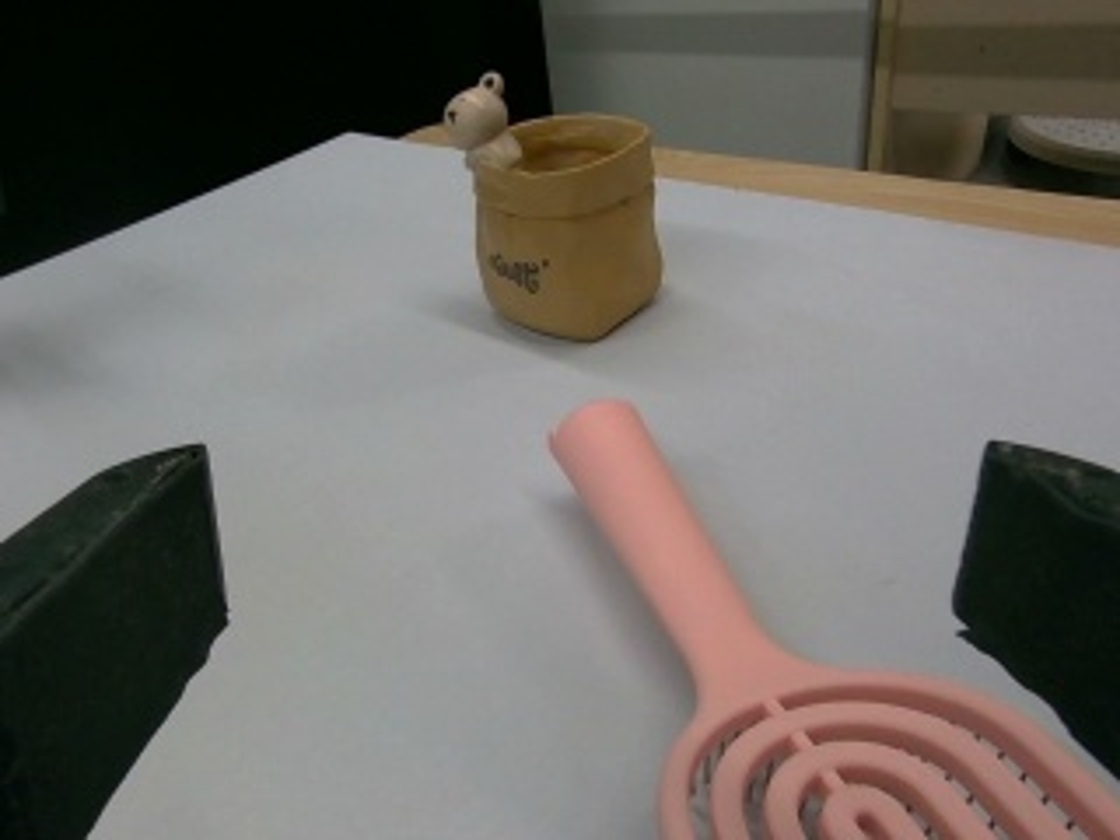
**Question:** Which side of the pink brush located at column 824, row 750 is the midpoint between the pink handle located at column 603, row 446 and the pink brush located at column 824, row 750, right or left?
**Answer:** left

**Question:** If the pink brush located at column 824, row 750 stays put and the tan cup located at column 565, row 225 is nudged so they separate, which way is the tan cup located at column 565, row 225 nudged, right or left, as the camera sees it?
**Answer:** left

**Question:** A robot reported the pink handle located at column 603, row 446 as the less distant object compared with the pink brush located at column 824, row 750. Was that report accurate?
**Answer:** no

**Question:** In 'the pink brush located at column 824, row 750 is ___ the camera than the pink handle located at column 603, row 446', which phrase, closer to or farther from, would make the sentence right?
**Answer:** closer to

